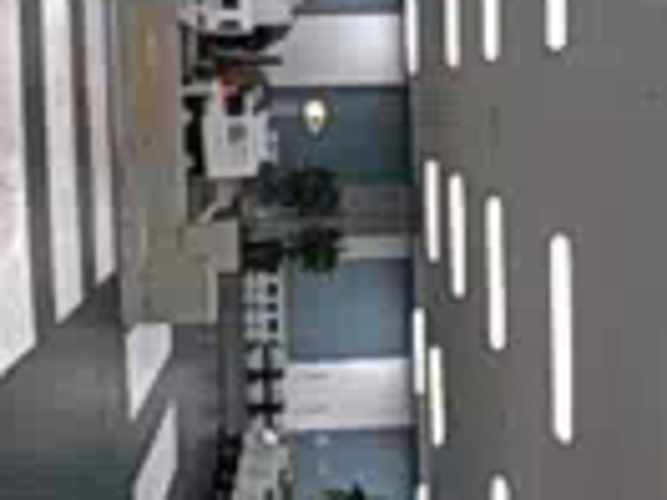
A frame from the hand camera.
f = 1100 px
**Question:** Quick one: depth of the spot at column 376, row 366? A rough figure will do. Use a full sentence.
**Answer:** Along the camera's viewing axis, the spot at column 376, row 366 is 1677 centimetres out.

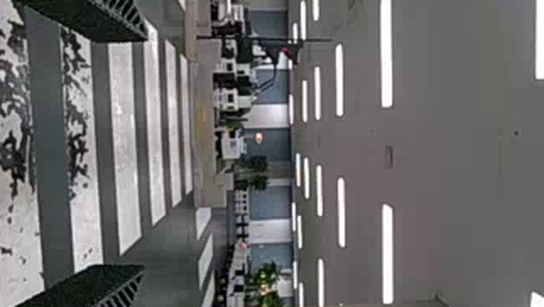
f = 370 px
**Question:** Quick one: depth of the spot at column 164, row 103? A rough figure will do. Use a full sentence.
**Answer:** Along the camera's viewing axis, the spot at column 164, row 103 is 483 centimetres out.

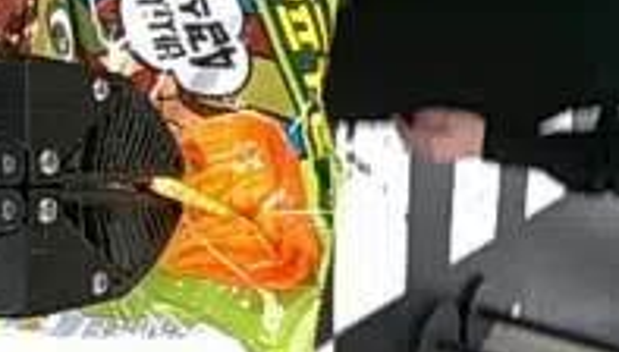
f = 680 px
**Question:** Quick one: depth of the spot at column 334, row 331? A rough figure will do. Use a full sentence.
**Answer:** Along the camera's viewing axis, the spot at column 334, row 331 is 213 centimetres out.

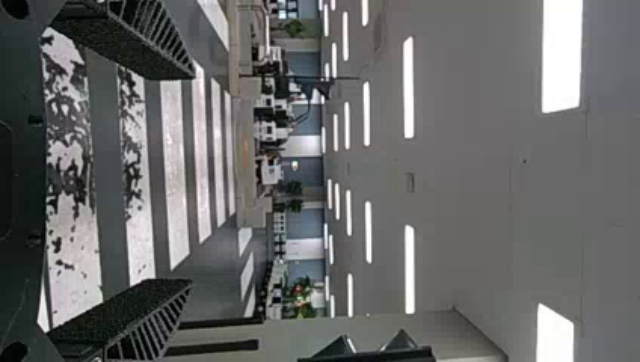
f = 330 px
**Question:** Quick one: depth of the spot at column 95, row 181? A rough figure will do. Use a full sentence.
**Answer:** Along the camera's viewing axis, the spot at column 95, row 181 is 197 centimetres out.

